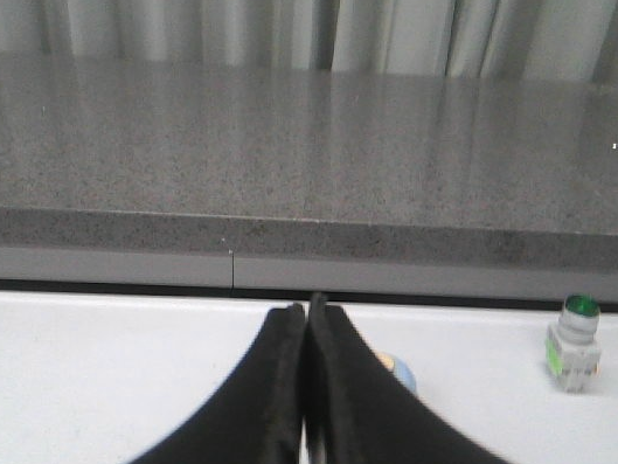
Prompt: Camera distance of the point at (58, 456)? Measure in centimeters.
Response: roughly 40.4 centimeters

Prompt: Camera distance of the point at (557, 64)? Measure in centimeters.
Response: roughly 113.7 centimeters

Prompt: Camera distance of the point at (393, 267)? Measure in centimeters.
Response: roughly 56.0 centimeters

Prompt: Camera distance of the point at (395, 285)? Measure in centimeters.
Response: roughly 57.5 centimeters

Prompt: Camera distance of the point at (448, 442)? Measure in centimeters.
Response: roughly 7.0 centimeters

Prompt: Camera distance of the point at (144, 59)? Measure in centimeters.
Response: roughly 111.2 centimeters

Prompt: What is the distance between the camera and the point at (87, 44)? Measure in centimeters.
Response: roughly 109.2 centimeters

